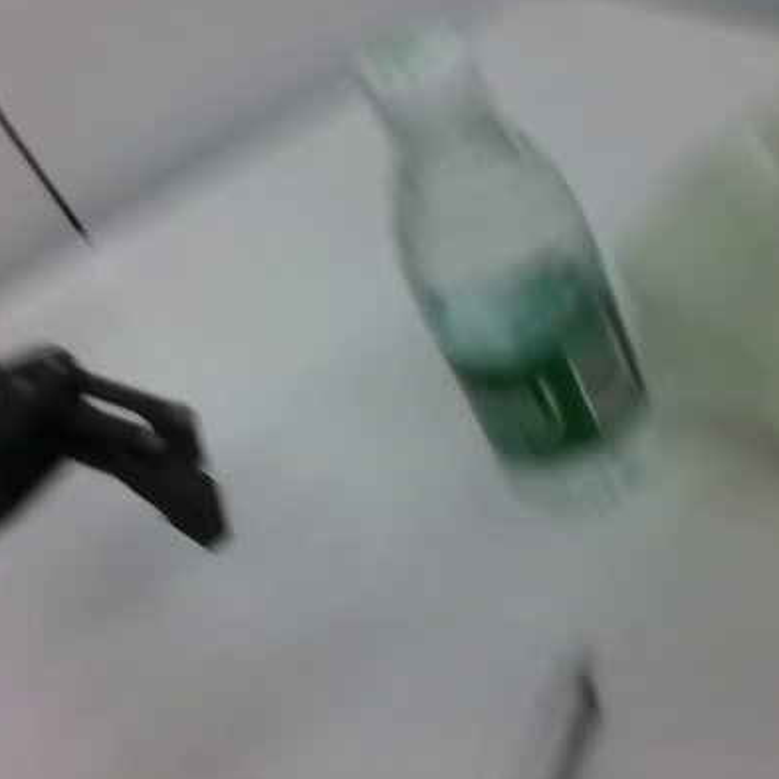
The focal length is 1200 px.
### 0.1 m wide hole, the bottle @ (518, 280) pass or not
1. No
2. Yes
2.

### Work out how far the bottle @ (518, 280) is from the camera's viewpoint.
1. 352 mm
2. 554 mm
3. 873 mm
1.

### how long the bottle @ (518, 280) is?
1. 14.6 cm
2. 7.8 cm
1.

